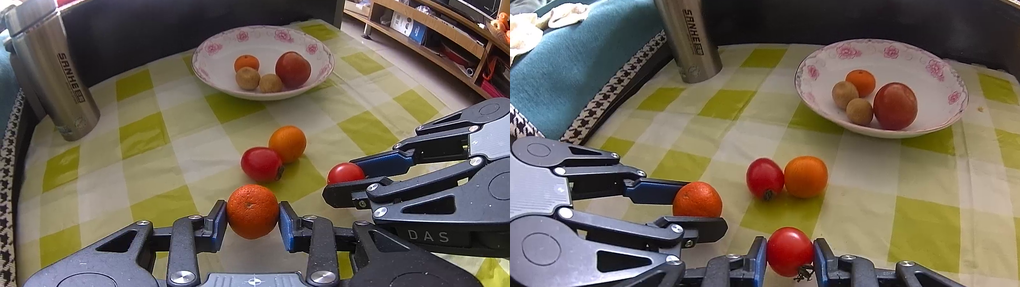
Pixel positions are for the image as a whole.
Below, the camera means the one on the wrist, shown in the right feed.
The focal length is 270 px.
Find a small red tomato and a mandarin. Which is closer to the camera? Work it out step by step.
Small red tomato: pixel (789, 250), depth ≈ 13.1 cm
Mandarin: pixel (698, 200), depth ≈ 17.1 cm
Depths: 13.1 < 17.1
Closer: small red tomato
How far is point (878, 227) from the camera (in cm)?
18.6
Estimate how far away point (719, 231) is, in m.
0.173
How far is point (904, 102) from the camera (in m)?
0.207
